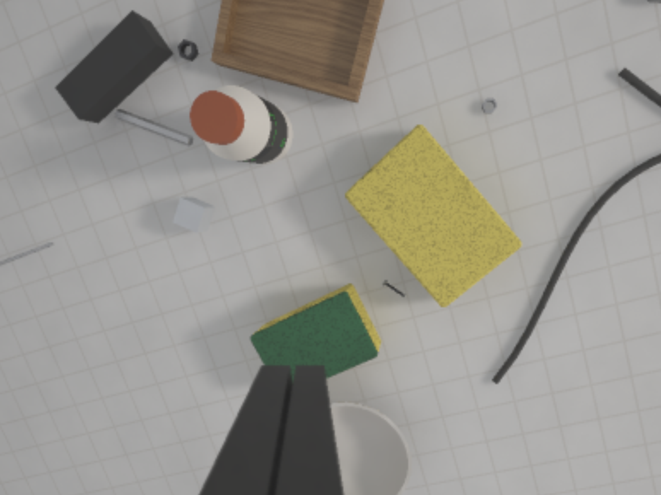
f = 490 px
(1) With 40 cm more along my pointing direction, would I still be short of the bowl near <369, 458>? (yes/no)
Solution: No.
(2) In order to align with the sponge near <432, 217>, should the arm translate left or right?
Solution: It's right for the sponge near <432, 217>.
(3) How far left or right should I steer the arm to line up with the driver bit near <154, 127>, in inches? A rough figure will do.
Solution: 6 in to the left, approximately.
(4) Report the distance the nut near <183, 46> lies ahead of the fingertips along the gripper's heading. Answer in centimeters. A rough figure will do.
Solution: Roughly 36 cm ahead of the tips.
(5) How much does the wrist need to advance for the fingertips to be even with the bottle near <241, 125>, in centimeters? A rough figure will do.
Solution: 24 cm or so.
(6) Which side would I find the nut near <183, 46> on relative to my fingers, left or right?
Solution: Easy: left.
